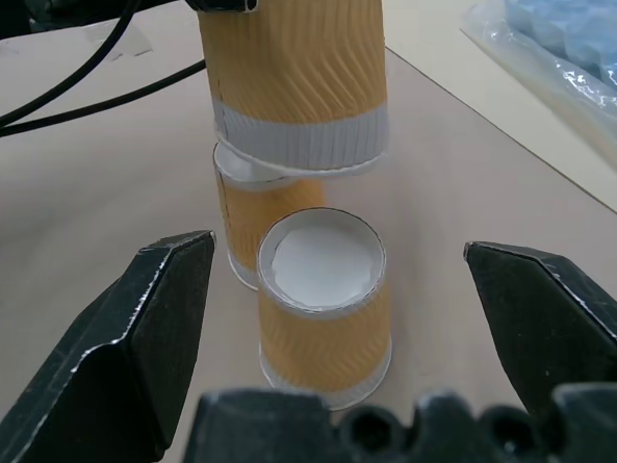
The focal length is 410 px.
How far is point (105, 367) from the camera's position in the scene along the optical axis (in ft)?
0.188

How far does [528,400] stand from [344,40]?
10.9 centimetres

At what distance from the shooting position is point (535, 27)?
379mm

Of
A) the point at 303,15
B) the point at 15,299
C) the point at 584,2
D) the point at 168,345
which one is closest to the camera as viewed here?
the point at 168,345

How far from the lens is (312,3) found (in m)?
0.117

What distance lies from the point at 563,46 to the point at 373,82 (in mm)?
321

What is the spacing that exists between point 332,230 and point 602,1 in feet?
1.278

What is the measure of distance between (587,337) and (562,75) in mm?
369

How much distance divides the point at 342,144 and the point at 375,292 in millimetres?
55

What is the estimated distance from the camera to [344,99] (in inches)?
5.37

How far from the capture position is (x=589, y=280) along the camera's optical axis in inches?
2.71

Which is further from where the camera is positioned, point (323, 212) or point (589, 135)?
point (589, 135)

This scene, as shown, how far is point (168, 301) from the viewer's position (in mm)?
69

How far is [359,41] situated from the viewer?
0.426 feet

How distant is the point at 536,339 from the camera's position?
0.074 metres

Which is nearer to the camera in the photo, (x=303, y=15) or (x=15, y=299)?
(x=303, y=15)

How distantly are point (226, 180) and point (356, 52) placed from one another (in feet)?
0.306

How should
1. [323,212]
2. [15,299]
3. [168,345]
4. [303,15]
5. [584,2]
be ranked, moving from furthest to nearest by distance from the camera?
[584,2] → [15,299] → [323,212] → [303,15] → [168,345]

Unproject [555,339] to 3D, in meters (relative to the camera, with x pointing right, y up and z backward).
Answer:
(0.042, -0.018, -0.069)

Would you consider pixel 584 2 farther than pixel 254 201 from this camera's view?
Yes

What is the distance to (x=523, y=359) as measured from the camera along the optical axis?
0.078 m

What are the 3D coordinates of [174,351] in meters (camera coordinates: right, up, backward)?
(-0.023, -0.021, -0.072)

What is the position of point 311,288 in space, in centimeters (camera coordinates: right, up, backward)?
(0.1, -2.1, -14.9)
